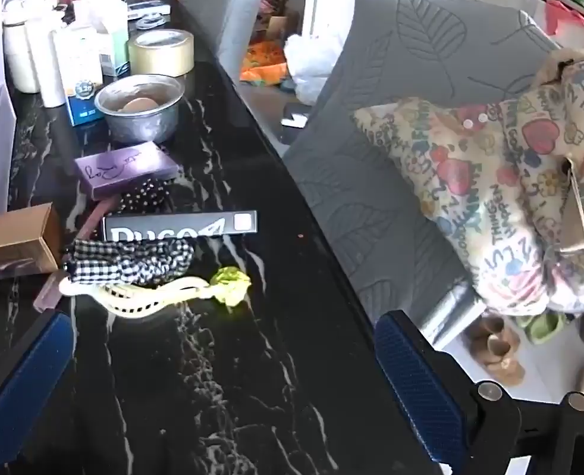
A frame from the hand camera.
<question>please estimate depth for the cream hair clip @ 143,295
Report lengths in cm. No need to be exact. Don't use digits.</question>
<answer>Twenty-four centimetres</answer>
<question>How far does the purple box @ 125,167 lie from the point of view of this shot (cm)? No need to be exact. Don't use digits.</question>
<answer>Thirty-one centimetres</answer>
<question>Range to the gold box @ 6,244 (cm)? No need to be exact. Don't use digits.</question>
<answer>Twenty-one centimetres</answer>
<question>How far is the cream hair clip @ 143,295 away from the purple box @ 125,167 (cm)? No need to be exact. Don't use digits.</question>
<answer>Fourteen centimetres</answer>
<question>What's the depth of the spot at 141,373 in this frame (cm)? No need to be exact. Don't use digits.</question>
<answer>Twenty-two centimetres</answer>
